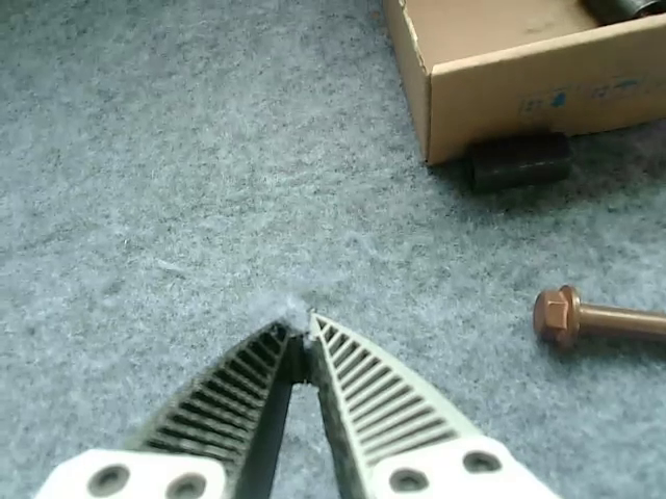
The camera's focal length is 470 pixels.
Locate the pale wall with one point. I'd need a view that shows the pale wall, and this one doesn't.
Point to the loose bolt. (593, 317)
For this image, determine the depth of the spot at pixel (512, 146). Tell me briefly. Close to 17.5 cm.
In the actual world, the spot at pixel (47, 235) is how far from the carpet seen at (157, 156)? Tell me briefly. Somewhere around 6.1 cm.
